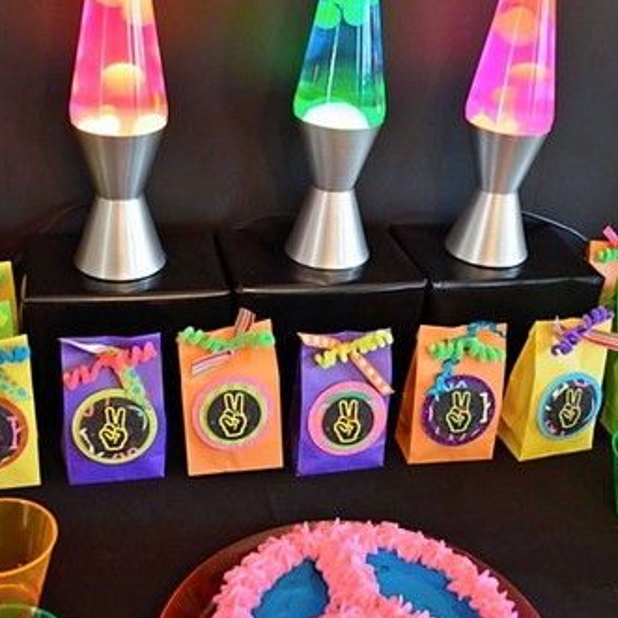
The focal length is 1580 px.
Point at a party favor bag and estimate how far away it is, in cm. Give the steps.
Pixel: (230, 398)
Edge pixels: (232, 471), (239, 312)
Apparent size = sqrt((239 - 232)^2 + (471 - 312)^2) = 159 px
Physical size: about 14.8 cm
Depth = focal length * physical size / apparent size = 1580 * 14.8 / 159 = 147.1 cm
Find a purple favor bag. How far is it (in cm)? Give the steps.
Pixel: (112, 407)
Edge pixels: (112, 337), (112, 480)
Apparent size = 480 - 337 = 143 px
Physical size: about 13.2 cm
Depth = focal length * physical size / apparent size = 1580 * 13.2 / 143 = 145.8 cm
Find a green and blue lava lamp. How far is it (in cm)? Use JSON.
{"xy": [342, 98], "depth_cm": 147.8}
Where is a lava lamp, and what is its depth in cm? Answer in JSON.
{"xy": [118, 98], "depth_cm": 142.6}
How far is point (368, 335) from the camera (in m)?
1.483
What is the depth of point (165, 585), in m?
1.363
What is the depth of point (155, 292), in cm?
146.1
